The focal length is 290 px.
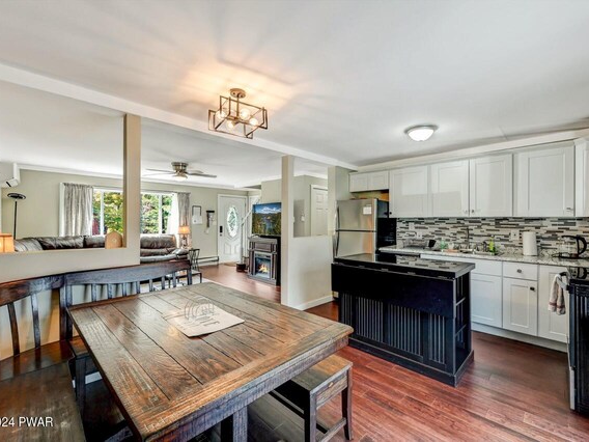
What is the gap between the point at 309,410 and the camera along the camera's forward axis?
1450 mm

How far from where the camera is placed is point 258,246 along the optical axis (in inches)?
258

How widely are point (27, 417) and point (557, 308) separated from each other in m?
3.48

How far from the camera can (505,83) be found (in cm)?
207

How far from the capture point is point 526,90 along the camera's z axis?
7.11 feet

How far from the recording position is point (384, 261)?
8.94 feet

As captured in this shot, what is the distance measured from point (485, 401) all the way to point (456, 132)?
265 cm

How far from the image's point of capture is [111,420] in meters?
1.97

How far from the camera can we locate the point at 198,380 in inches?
40.9

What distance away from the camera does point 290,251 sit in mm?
4054

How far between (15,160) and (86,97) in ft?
14.7

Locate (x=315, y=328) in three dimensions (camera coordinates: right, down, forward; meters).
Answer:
(0.12, 0.56, 1.50)

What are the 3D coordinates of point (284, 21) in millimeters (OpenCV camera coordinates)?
(-48, -1051, 1510)

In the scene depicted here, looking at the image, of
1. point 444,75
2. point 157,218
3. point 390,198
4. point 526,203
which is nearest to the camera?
point 444,75

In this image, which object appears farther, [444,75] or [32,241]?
[32,241]

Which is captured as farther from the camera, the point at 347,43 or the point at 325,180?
the point at 325,180

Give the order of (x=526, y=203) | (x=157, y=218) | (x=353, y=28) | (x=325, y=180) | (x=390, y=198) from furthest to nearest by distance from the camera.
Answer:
(x=157, y=218)
(x=325, y=180)
(x=390, y=198)
(x=526, y=203)
(x=353, y=28)

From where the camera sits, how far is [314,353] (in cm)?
128

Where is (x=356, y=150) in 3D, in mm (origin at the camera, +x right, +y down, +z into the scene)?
(915, -1024, 4147)

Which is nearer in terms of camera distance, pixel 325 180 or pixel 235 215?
pixel 325 180

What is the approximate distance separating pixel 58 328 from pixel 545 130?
492 cm

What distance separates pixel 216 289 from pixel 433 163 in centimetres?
347

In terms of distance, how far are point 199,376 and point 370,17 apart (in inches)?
71.3
